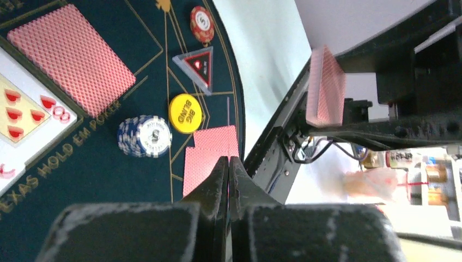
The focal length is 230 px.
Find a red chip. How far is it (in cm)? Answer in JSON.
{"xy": [201, 23], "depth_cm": 33.0}
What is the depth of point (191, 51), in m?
0.326
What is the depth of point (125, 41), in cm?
25.5
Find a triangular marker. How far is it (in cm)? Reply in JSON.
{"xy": [197, 66], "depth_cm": 31.9}
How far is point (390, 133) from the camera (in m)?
0.194
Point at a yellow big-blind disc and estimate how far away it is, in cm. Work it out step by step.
Pixel: (185, 113)
Opposite edges: (185, 93), (185, 134)
Size in pixels = 134 − 93 = 41 px
True size ≈ 5.2 cm
Depth = focal length × true size / size in pixels = 230 × 5.2 / 41 = 29.2 cm
